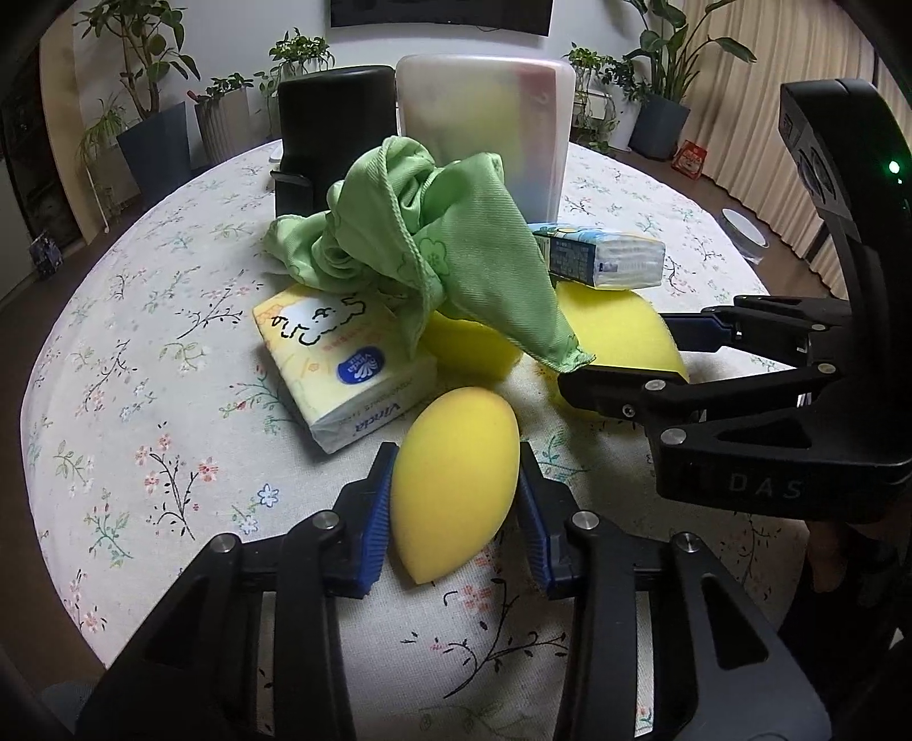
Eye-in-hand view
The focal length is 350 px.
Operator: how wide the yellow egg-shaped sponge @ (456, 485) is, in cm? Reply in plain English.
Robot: The physical width of the yellow egg-shaped sponge @ (456, 485) comes out to 3.5 centimetres.
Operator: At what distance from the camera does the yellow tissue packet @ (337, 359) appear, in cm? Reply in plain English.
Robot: The estimated depth of the yellow tissue packet @ (337, 359) from the camera is 12.2 centimetres.
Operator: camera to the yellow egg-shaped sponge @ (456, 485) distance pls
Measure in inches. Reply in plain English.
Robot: The yellow egg-shaped sponge @ (456, 485) is at a depth of 3.5 inches.
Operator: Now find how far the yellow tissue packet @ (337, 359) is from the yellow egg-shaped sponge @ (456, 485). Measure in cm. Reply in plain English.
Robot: Measured in 3D, the distance from the yellow egg-shaped sponge @ (456, 485) to the yellow tissue packet @ (337, 359) is 6.3 centimetres.
